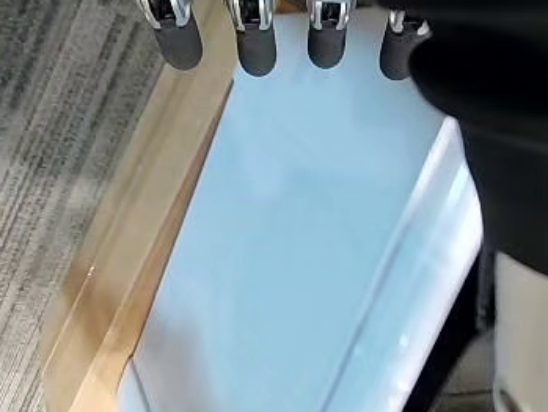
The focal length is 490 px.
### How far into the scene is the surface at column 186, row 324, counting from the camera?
Estimated at 39.2 cm.

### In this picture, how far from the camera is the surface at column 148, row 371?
Roughly 43.5 cm.

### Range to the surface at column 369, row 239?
The depth is 20.9 cm.

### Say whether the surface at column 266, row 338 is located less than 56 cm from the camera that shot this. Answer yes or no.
yes

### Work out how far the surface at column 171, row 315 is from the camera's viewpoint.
42.3 cm or so.

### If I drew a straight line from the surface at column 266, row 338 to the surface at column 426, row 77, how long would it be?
Somewhere around 22.6 cm.

